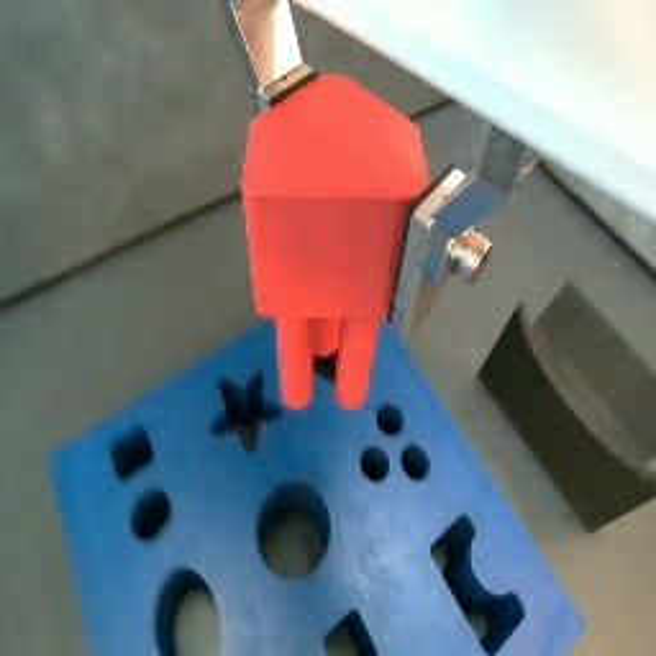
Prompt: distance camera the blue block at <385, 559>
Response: Approx. 0.227 m

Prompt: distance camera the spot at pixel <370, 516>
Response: Approx. 0.238 m

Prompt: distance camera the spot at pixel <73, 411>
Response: Approx. 0.303 m

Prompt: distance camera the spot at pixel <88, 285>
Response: Approx. 0.356 m

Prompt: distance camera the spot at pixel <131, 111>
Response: Approx. 0.359 m

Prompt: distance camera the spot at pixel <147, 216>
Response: Approx. 0.378 m

